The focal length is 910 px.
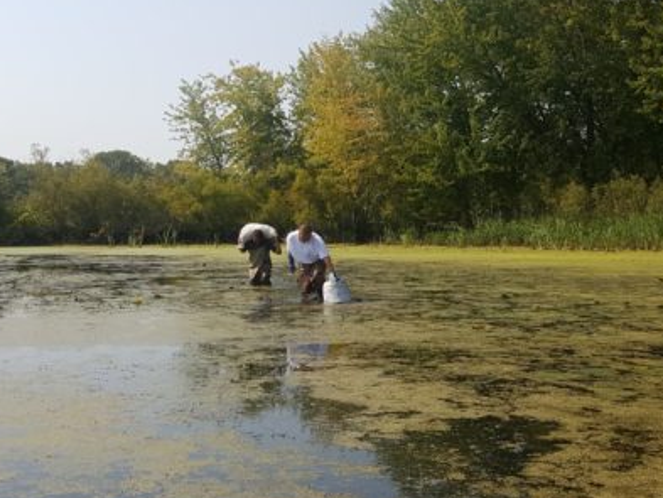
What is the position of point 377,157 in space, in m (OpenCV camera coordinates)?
(1.40, -2.79, 27.89)

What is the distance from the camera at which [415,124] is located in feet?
91.0

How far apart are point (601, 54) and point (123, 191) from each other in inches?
653

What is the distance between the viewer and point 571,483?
8.85 ft

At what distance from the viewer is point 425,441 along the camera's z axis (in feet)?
10.7

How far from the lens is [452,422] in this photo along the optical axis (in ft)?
11.6

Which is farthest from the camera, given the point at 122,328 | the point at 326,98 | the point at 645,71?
the point at 326,98

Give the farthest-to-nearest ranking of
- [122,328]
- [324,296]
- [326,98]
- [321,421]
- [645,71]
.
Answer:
[326,98] > [645,71] > [324,296] > [122,328] > [321,421]

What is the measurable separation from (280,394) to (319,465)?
1277mm

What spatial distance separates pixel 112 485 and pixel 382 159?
25.6 m

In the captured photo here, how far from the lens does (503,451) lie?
308 cm

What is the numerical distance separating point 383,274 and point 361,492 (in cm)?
1094

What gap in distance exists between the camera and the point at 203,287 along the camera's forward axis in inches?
427

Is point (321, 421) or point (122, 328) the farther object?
point (122, 328)

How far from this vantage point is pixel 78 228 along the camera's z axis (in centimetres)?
3234

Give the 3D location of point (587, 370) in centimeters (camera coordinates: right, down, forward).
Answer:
(133, 63, 471)

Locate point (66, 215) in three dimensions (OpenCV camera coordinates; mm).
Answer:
(-9293, -1182, 32017)

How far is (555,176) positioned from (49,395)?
22.8 metres

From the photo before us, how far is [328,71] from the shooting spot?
29897 millimetres

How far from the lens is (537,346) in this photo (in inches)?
220

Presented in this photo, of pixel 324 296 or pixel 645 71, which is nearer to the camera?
pixel 324 296

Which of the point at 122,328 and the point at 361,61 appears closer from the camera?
the point at 122,328

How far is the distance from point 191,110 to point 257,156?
4184 mm
